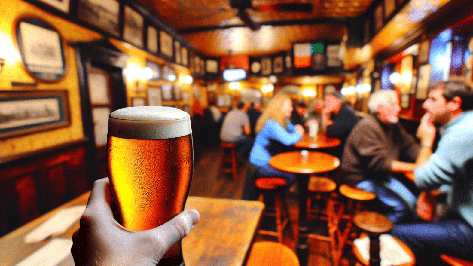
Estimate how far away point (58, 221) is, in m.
0.81
